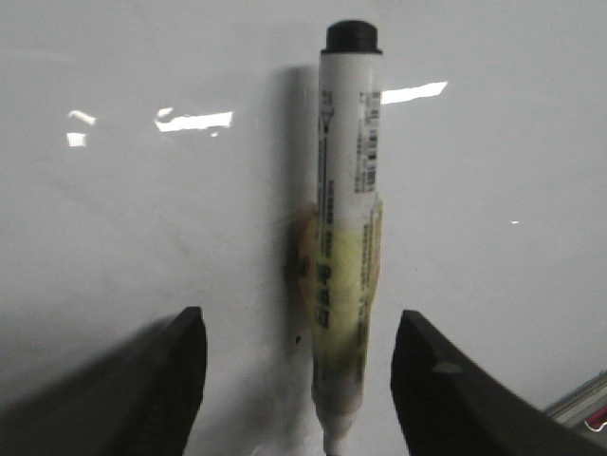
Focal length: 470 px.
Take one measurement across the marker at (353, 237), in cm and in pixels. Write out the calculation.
Physical span: about 1.8 cm
Opposite edges: (317, 236), (380, 239)
Span in pixels = sqrt((380 - 317)^2 + (239 - 236)^2) = 63 px
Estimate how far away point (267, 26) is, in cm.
12.3
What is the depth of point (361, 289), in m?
0.12
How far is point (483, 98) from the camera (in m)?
0.17
